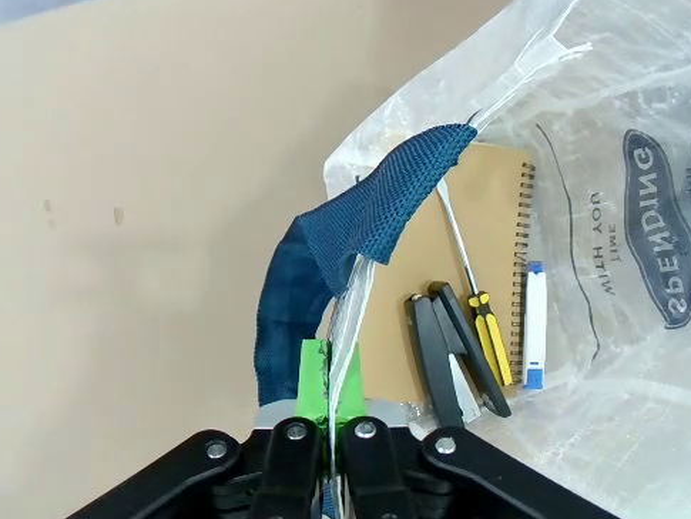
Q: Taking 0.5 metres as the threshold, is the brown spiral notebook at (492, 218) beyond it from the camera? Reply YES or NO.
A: NO
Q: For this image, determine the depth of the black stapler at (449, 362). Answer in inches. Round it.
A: Its depth is about 14 inches.
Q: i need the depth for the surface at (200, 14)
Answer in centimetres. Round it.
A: The surface at (200, 14) sits about 38 centimetres away.
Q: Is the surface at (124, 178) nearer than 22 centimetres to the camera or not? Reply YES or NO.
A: NO
